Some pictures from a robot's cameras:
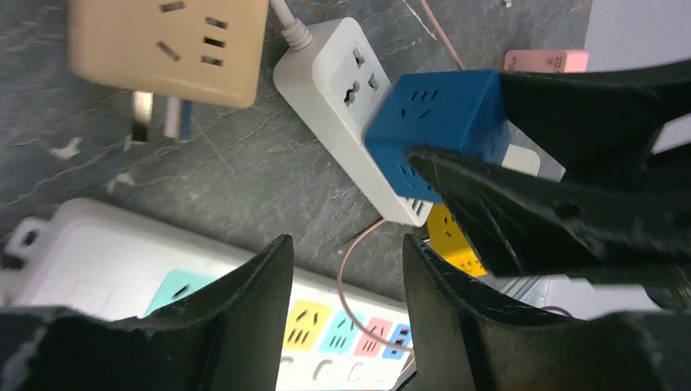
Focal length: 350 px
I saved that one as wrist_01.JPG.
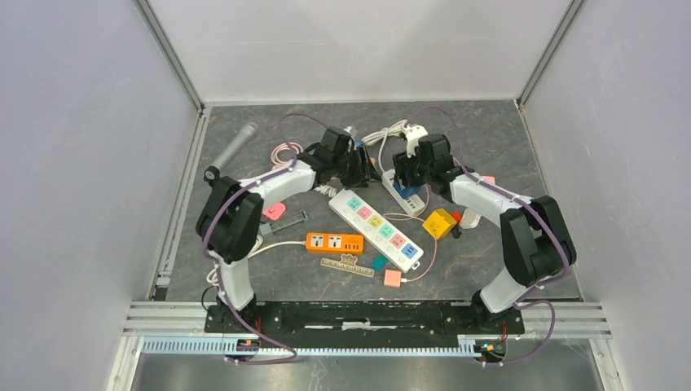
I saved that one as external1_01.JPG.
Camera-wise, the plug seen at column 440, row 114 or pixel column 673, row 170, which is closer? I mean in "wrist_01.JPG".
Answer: pixel column 673, row 170
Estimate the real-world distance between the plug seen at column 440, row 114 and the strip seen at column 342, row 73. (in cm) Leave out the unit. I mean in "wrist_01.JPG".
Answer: 5.6
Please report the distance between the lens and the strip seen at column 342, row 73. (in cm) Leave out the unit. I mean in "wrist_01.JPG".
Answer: 18.8
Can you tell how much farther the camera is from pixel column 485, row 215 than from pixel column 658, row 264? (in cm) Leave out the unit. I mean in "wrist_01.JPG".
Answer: 6.1
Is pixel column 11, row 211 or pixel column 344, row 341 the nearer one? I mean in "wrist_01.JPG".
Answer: pixel column 11, row 211
